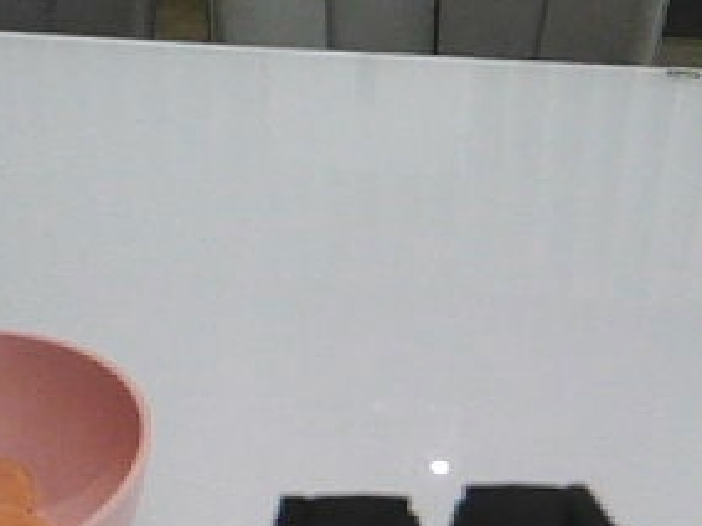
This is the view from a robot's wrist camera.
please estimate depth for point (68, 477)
39.1 cm

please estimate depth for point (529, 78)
87.4 cm

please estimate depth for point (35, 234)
61.2 cm

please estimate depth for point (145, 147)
72.2 cm

